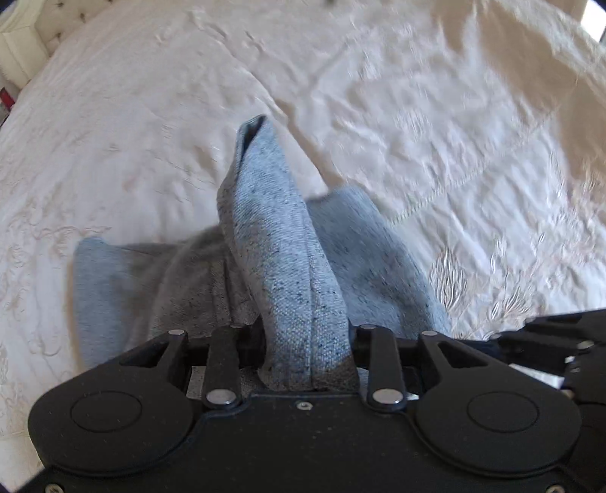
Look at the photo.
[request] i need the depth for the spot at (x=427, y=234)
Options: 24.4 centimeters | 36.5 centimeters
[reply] 24.4 centimeters
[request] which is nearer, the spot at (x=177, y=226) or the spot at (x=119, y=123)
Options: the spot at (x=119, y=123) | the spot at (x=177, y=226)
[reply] the spot at (x=177, y=226)
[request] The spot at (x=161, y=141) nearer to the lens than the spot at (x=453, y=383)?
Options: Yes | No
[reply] No
